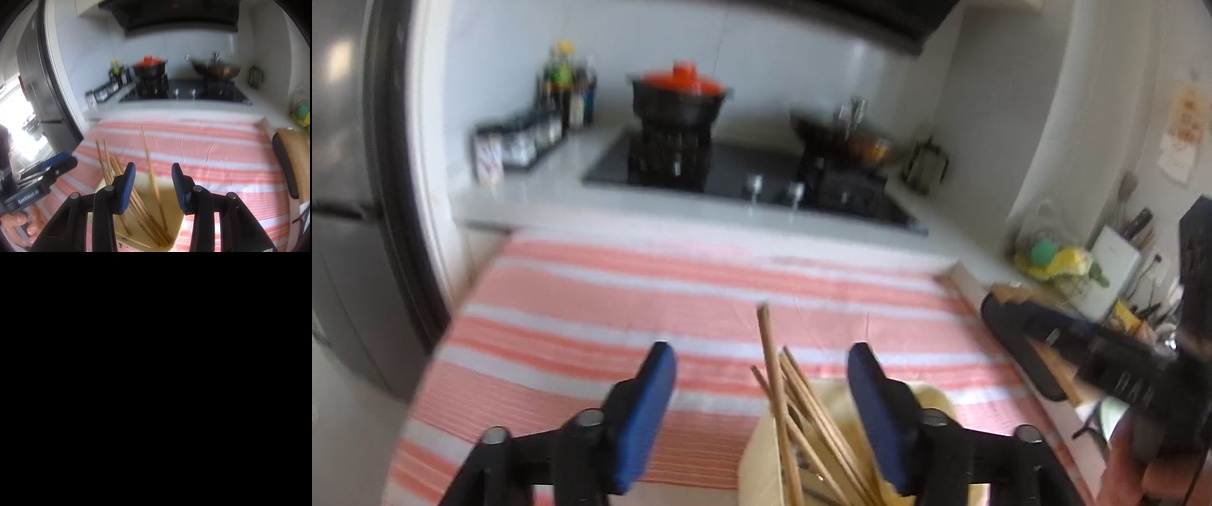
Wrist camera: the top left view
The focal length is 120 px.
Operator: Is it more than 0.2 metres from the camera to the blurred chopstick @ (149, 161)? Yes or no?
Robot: Yes
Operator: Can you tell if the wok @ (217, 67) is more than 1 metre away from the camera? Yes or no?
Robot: No
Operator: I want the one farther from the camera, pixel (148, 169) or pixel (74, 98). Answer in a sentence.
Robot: Of pixel (148, 169) and pixel (74, 98), the one sitting further away is pixel (74, 98).
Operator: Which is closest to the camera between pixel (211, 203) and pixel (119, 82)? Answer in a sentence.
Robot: From the camera's viewpoint, the closer of pixel (211, 203) and pixel (119, 82) is pixel (211, 203).
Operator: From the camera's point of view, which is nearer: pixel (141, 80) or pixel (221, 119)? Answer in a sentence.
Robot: In the depth comparison of pixel (141, 80) and pixel (221, 119), the closer one is pixel (221, 119).
